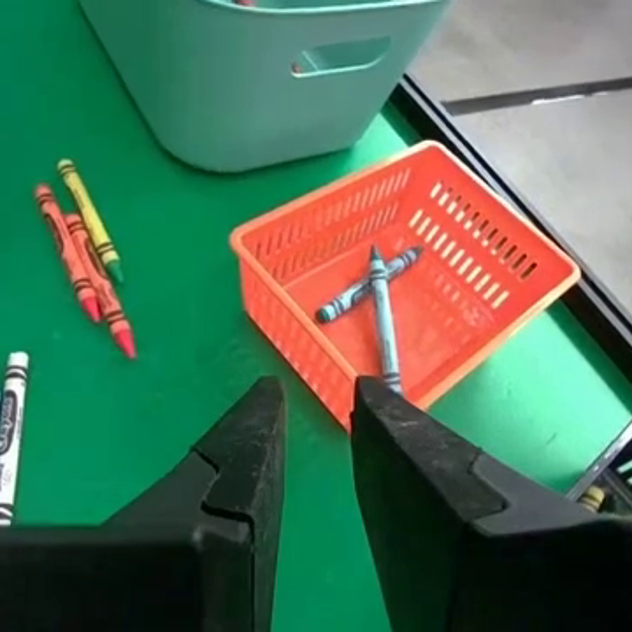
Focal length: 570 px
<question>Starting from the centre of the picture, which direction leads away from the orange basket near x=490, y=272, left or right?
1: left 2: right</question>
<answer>1</answer>
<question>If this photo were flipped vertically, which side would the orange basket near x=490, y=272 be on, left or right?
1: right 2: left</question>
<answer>1</answer>
